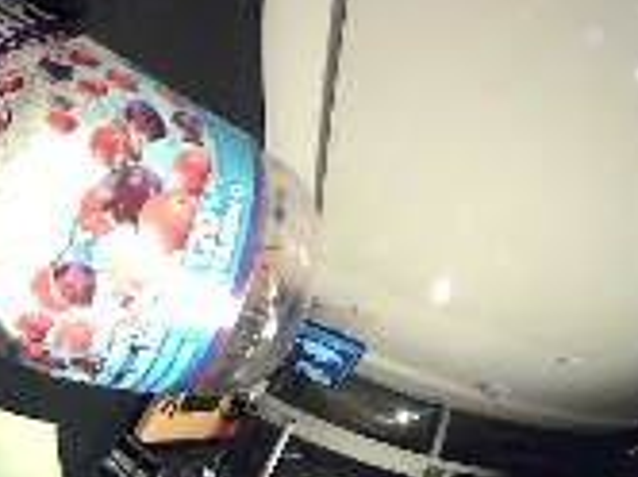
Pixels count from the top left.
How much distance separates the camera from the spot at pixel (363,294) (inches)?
39 inches
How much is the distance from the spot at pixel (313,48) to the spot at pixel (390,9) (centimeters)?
13 centimeters
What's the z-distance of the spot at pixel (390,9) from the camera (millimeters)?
342 millimeters
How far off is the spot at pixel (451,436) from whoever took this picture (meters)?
2.25 meters
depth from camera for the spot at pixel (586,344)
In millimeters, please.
749 millimeters
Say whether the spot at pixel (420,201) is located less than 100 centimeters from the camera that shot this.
yes
